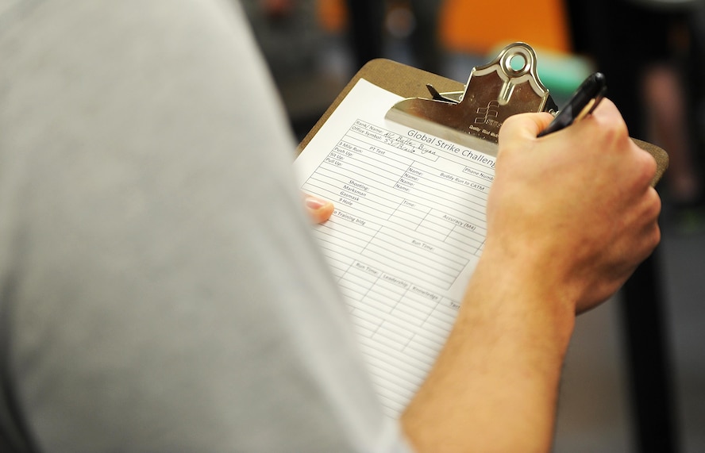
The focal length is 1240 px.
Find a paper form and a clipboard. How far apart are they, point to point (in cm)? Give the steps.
Paper form: at (397, 232), depth ≈ 78.6 cm
Clipboard: at (462, 99), depth ≈ 83.5 cm
Offset across the image ≈ 10.0 cm
Depth offset = 83.5 - 78.6 = 4.9 cm
Straight-line distance = √(offset across the image² + depth offset²) = √(10.0² + 4.9²) = 11.1 cm
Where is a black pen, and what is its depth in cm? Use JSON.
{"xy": [579, 103], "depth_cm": 74.1}
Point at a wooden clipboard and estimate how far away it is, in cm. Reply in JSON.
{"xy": [417, 87], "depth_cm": 87.0}
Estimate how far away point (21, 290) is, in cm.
54.7
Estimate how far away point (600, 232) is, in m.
0.754
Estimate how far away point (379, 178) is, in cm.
81.8
